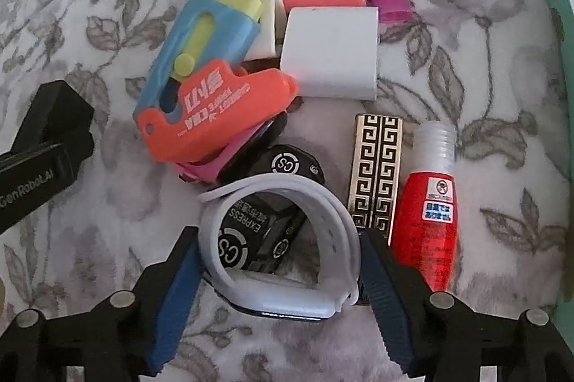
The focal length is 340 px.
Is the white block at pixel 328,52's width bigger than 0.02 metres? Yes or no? Yes
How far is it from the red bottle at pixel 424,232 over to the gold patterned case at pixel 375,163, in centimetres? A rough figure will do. 4
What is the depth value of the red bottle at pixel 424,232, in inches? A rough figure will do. 5
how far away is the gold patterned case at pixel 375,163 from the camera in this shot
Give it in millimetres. 137
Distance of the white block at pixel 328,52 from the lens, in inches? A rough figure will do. 6
